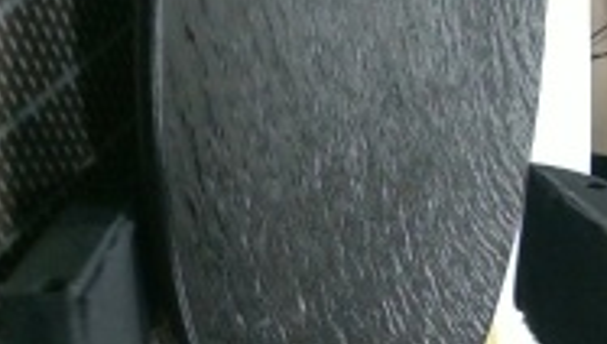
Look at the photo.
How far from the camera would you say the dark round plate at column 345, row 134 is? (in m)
0.147 m
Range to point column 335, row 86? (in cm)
14.2 cm
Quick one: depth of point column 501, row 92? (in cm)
23.1 cm
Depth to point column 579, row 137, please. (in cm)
53.4 cm
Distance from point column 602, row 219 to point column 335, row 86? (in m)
0.069 m
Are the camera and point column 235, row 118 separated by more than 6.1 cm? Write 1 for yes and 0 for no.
1
